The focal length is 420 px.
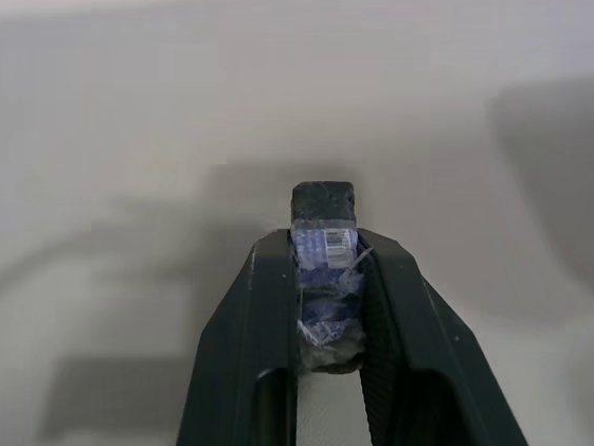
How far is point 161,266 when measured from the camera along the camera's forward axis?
4.25 inches

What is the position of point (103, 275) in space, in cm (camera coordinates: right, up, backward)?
(-5.0, -1.4, -10.6)

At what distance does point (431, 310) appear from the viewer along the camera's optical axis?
67 millimetres

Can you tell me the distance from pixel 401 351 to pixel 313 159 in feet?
0.258

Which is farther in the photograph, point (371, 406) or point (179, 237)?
point (179, 237)

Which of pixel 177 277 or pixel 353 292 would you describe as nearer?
pixel 353 292

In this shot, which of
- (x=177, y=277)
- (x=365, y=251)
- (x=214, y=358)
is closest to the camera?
(x=214, y=358)

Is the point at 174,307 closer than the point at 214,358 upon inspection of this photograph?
No

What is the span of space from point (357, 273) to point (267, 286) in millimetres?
20

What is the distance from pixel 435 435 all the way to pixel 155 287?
72mm

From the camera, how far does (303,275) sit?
81 mm

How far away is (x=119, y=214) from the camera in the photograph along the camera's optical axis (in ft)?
0.381

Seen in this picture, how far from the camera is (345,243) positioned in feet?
0.280

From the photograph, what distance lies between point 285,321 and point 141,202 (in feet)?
0.234

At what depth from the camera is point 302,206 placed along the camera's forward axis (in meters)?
0.093

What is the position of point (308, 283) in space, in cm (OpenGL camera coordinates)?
(0.2, -1.1, -8.0)

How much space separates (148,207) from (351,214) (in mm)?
60

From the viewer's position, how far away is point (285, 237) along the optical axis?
8.9 centimetres

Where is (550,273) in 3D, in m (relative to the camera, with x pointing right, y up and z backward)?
(0.065, -0.013, -0.107)

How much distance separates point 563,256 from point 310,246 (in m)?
0.073

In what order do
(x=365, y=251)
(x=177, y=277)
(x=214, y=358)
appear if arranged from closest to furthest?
1. (x=214, y=358)
2. (x=365, y=251)
3. (x=177, y=277)

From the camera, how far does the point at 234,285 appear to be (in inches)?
2.86

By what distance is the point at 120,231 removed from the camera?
0.113 m
